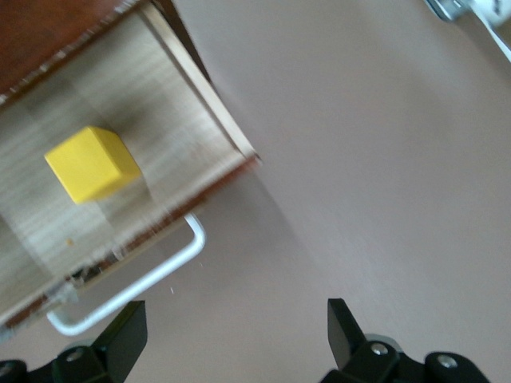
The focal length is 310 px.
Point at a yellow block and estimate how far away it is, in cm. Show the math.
Location: (93, 163)
Endpoints: (62, 184), (123, 144)
Size in the image = sqrt((123 - 62)**2 + (184 - 144)**2) = 73 px
Actual size ~ 6.3 cm
Depth = focal length * actual size / size in the image = 310 * 6.3 / 73 = 26.8 cm
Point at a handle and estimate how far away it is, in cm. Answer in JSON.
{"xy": [61, 321], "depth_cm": 28.5}
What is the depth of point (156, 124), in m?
0.30
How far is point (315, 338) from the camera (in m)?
0.42
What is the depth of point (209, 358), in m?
0.43
